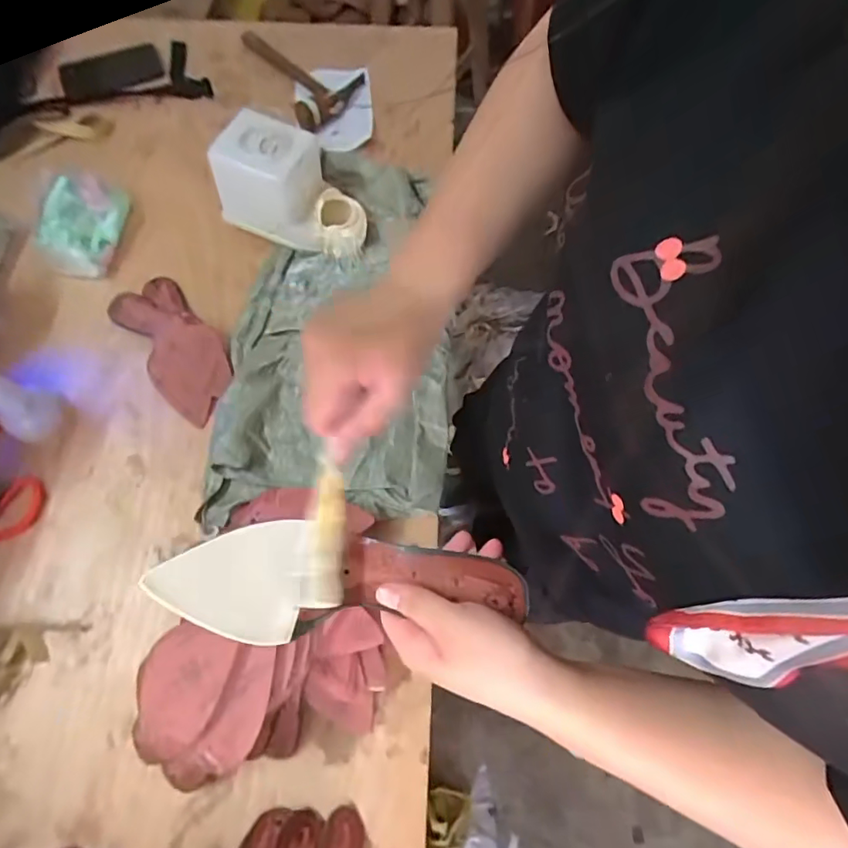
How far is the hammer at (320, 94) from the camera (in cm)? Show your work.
Edge pixels: (241, 39), (364, 84)
Real span across the view ≈ 20.4 cm
Span in pixels = √((364 - 241)² + (84 - 39)²) = 131 px
Focal length ≈ 540 px
Depth = focal length × real span / span in pixels = 540 × 20.4 / 131 = 84.1 cm
